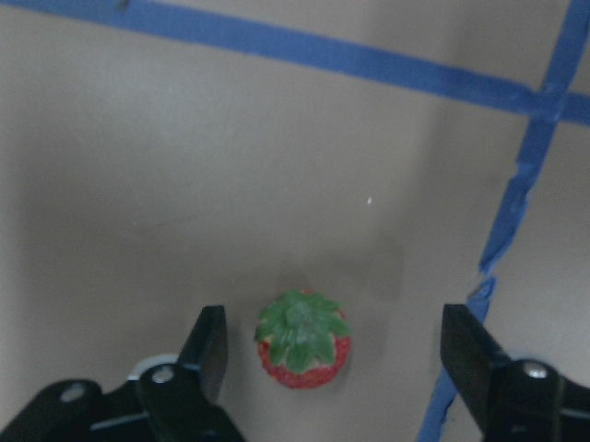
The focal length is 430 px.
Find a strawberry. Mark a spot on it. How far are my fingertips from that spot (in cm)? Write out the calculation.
Where the fingertips would meet: at (333, 323), depth: about 15.9 cm
Strawberry: at (301, 336), depth: about 13.4 cm
Forward = object depth - fingertip depth = 13.4 - 15.9 = -2.5 cm
Right of the fingertips: about -1.2 cm
Down from the fingertips: about -0.2 cm
Distance = sqrt(forward^2 + right^2 + down^2) = sqrt((-2.5)^2 + (-1.2)^2 + (-0.2)^2) = 2.8 cm
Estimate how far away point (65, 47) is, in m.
0.132
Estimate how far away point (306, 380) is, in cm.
13.6
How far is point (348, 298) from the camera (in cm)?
16.1
